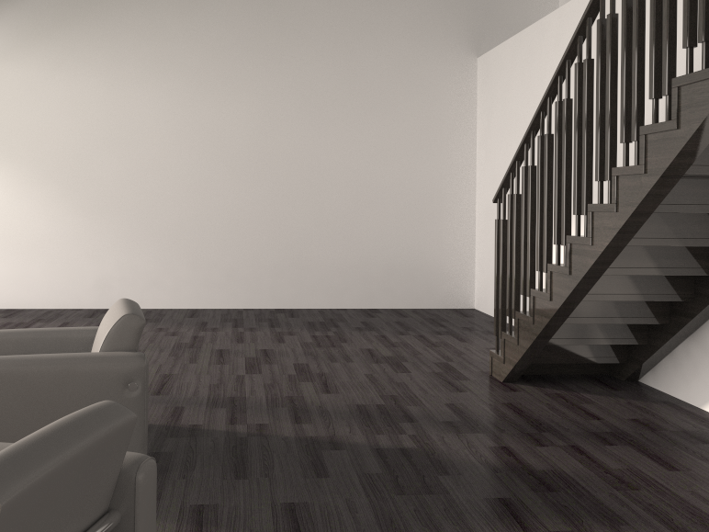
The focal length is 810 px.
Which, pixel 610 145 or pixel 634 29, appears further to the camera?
pixel 610 145

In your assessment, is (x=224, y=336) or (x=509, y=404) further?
(x=224, y=336)

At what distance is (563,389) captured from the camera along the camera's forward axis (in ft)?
18.4

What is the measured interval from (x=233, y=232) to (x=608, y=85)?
600 cm

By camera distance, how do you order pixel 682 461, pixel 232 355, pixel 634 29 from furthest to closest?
pixel 232 355 → pixel 682 461 → pixel 634 29

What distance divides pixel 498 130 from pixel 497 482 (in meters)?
5.85

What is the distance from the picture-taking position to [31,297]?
30.0 ft

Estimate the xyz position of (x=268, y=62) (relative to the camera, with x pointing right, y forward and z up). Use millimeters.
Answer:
(-1001, 9329, 2379)

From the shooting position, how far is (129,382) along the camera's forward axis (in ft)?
11.8

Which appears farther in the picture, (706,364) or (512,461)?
(706,364)

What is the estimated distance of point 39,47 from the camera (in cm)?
895

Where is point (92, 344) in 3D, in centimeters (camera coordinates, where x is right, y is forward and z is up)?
(-139, 429, -41)

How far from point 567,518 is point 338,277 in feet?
21.2

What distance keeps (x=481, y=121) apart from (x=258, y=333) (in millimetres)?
3819

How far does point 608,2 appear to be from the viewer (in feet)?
20.5

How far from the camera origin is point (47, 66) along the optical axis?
8.99 meters

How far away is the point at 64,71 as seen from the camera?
355 inches

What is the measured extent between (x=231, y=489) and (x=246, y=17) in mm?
6930

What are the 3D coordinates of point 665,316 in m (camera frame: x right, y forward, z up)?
(1.96, 5.27, -0.31)

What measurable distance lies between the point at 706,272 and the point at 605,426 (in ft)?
3.40

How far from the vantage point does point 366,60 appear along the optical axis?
9.49 meters

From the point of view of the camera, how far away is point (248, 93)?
30.6ft

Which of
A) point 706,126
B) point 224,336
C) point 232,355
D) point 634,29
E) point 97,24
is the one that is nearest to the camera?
point 706,126
